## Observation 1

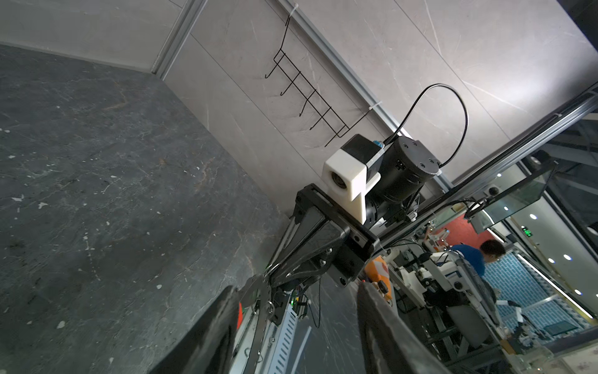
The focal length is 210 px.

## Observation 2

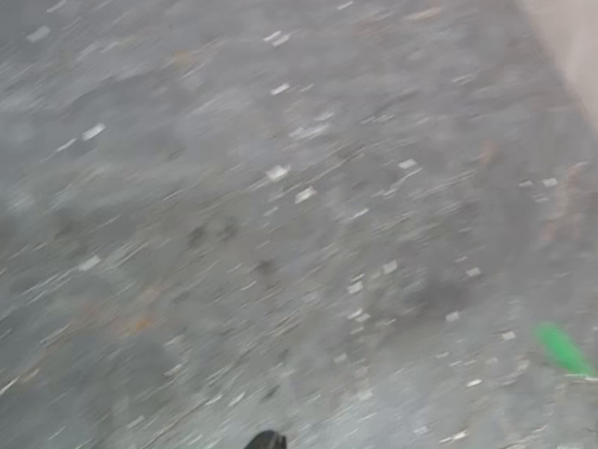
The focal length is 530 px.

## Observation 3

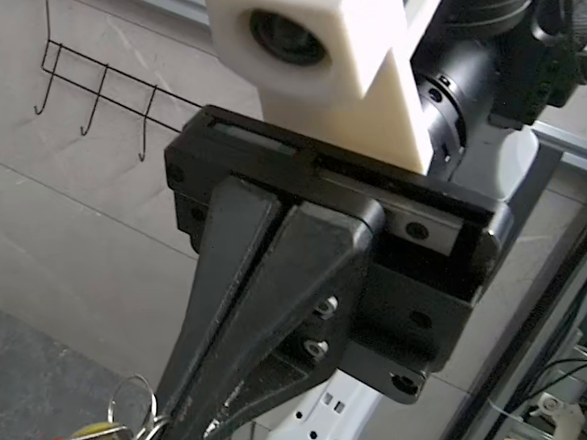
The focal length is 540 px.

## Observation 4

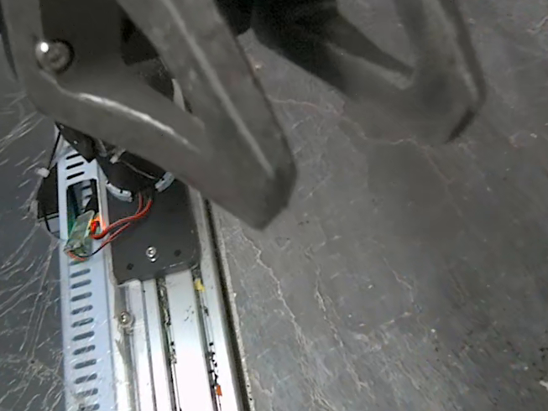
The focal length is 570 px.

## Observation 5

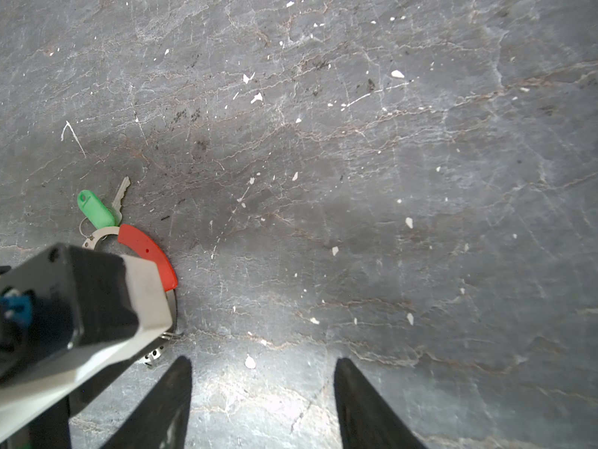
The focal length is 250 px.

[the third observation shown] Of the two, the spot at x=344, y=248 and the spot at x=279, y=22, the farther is the spot at x=344, y=248.
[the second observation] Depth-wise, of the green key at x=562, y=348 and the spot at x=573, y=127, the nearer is the green key at x=562, y=348.
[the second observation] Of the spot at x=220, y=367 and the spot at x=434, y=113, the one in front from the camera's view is the spot at x=220, y=367.
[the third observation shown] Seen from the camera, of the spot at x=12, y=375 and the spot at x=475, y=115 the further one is the spot at x=12, y=375.
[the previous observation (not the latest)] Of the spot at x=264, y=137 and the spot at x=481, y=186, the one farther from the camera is the spot at x=481, y=186.
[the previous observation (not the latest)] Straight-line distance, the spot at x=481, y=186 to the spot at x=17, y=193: 15.7 in.
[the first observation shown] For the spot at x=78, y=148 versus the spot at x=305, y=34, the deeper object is the spot at x=305, y=34.
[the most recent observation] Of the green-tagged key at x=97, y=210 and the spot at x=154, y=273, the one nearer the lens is the spot at x=154, y=273.
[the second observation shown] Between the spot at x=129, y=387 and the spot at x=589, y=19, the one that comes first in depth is the spot at x=129, y=387.
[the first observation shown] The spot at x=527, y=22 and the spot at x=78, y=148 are 43.2 in apart.
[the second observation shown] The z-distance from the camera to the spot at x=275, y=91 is 17.2 in.
